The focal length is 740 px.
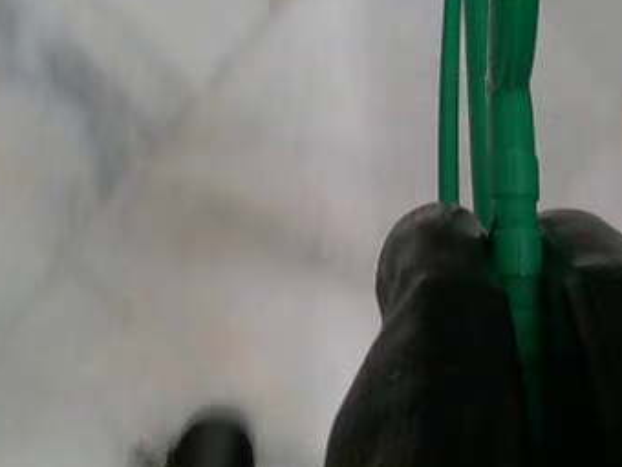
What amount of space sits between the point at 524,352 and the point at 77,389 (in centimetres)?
62.8

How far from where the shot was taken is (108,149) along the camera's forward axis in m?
0.680

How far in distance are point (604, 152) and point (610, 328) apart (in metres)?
0.704

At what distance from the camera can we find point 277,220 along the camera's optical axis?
2.217 feet

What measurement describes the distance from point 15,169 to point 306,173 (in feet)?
0.831

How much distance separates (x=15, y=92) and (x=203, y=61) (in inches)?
6.56

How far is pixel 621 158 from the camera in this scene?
0.711 m

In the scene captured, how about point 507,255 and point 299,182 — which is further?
point 299,182

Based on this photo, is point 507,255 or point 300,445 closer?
point 507,255

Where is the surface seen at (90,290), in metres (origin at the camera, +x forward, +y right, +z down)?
(0.661, -0.189, 0.050)

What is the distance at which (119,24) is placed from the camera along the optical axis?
0.698m

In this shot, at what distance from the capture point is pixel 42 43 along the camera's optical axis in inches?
27.28

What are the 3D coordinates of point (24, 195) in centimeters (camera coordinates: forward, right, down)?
(67.2, -24.7, -3.3)

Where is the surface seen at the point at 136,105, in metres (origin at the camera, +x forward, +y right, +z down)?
(0.687, -0.155, -0.115)

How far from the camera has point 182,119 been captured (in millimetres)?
687

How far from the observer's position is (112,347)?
0.655 metres

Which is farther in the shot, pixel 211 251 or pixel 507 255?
pixel 211 251

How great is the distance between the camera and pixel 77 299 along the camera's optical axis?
0.660 meters

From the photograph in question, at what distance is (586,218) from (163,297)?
605 millimetres

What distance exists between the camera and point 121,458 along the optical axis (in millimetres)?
641

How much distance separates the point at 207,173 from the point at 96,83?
12.8 cm
